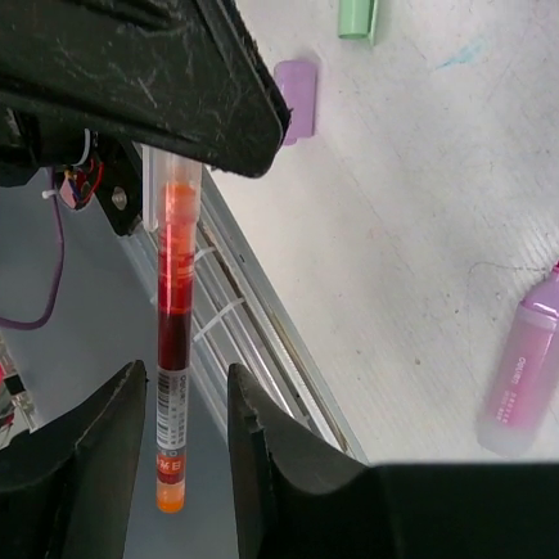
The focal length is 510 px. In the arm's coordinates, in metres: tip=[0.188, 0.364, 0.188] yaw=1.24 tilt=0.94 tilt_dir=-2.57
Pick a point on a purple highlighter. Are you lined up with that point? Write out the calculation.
Purple highlighter: pixel (545, 327)
Where the gripper would land if lowered vertically: (185, 372)
Offset right in the image ≈ 0.055 m
Offset up in the image ≈ -0.012 m (measured parallel to the ground, though from here the point appears above the landing spot)
Image right, in the arm's axes = (cos(yaw), sin(yaw)) = (cos(1.24), sin(1.24)) = (0.325, 0.946)
Image up, in the arm's axes = (-sin(yaw), cos(yaw)) = (-0.946, 0.325)
Move = offset right · image right + offset up · image up = 0.055 · (0.325, 0.946) + (-0.012) · (-0.946, 0.325) = (0.029, 0.048) m
New position = tip + move = (0.188, 0.364) + (0.029, 0.048) = (0.217, 0.412) m
Length of the move = √(0.029² + 0.048²) = 0.056 m
Lined up (within 0.02 m)? 0.056 ≥ 0.02, so no
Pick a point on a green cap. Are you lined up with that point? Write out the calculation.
Green cap: pixel (351, 26)
Where the gripper would land if lowered vertically: (185, 372)
Offset right in the image ≈ -0.048 m (measured parallel to the ground, though from here the point appears right of the landing spot)
Offset up in the image ≈ 0.112 m
Image right, in the arm's axes = (cos(yaw), sin(yaw)) = (cos(1.24), sin(1.24)) = (0.325, 0.946)
Image up, in the arm's axes = (-sin(yaw), cos(yaw)) = (-0.946, 0.325)
Move = offset right · image right + offset up · image up = -0.048 · (0.325, 0.946) + 0.112 · (-0.946, 0.325) = (-0.122, -0.009) m
New position = tip + move = (0.188, 0.364) + (-0.122, -0.009) = (0.066, 0.355) m
Length of the move = √((-0.122)² + (-0.009)²) = 0.122 m
Lined up (within 0.02 m)? 0.122 ≥ 0.02, so no
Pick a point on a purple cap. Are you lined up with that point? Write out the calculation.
Purple cap: pixel (297, 76)
Where the gripper would land if lowered vertically: (185, 372)
Offset right in the image ≈ -0.085 m (measured parallel to the ground, though from here the point appears right of the landing spot)
Offset up in the image ≈ 0.093 m
Image right, in the arm's axes = (cos(yaw), sin(yaw)) = (cos(1.24), sin(1.24)) = (0.325, 0.946)
Image up, in the arm's axes = (-sin(yaw), cos(yaw)) = (-0.946, 0.325)
Move = offset right · image right + offset up · image up = -0.085 · (0.325, 0.946) + 0.093 · (-0.946, 0.325) = (-0.116, -0.050) m
New position = tip + move = (0.188, 0.364) + (-0.116, -0.050) = (0.072, 0.314) m
Length of the move = √((-0.116)² + (-0.050)²) = 0.126 m
Lined up (within 0.02 m)? 0.126 ≥ 0.02, so no
